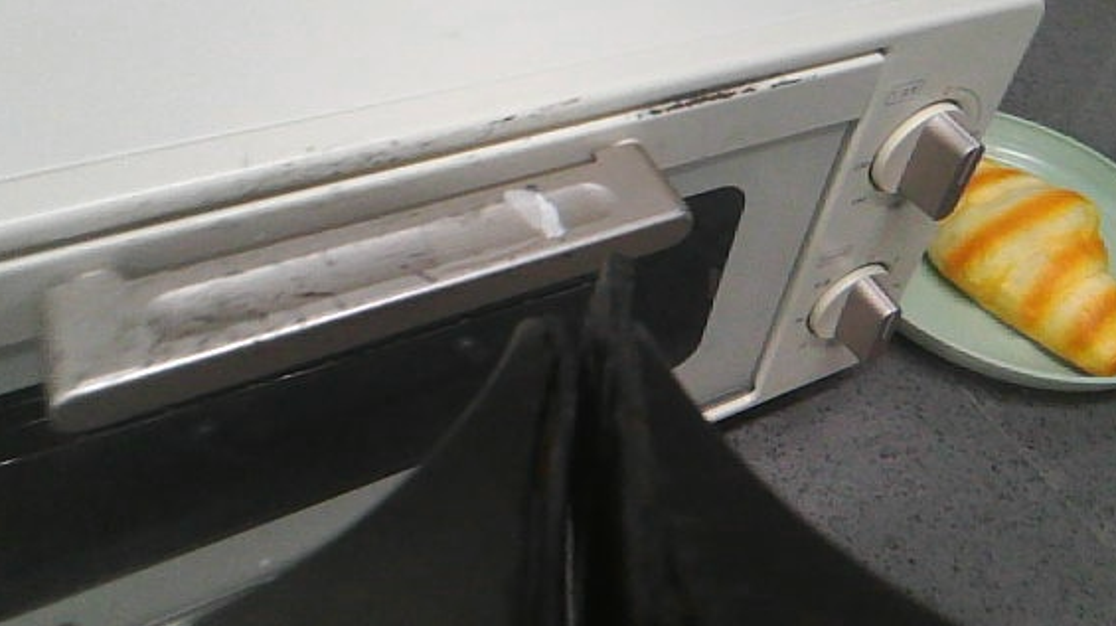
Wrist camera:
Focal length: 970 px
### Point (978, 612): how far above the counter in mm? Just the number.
0

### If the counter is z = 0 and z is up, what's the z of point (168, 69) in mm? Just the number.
205

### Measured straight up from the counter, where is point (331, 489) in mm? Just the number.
91

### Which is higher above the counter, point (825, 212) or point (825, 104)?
point (825, 104)

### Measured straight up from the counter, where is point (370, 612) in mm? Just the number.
279

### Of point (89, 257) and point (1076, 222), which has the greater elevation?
point (89, 257)

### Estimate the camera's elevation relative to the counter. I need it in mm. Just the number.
338

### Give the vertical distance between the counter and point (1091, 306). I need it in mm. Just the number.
33

